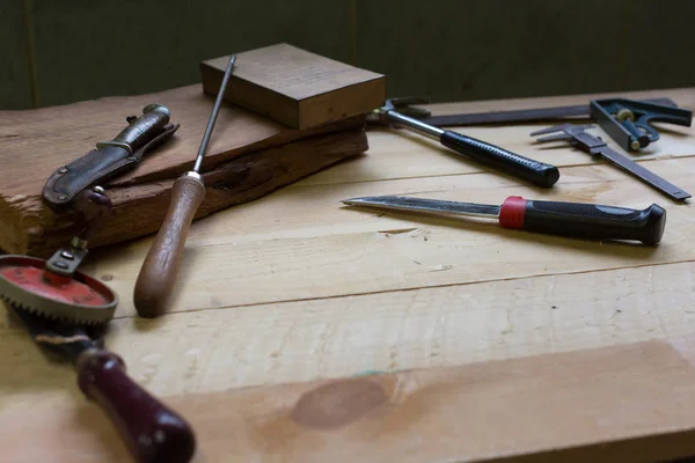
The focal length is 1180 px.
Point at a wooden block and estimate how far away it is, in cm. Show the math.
Pixel: (295, 86)
Endpoints: (200, 74), (383, 97)
Apparent span = sqrt((383 - 200)^2 + (97 - 74)^2) = 184 px
Physical span ≈ 17.1 cm
Distance from the camera = focal length * physical span / apparent span = 1180 * 17.1 / 184 = 109.7 cm
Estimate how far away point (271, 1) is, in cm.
139.0
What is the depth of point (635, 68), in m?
1.546
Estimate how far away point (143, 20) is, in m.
1.347
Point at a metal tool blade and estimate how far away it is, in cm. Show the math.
Pixel: (520, 115)
Endpoints: (423, 122), (673, 103)
Apparent span = sqrt((673 - 423)^2 + (122 - 103)^2) = 251 px
Physical span ≈ 26.2 cm
Distance from the camera = focal length * physical span / apparent span = 1180 * 26.2 / 251 = 123.2 cm
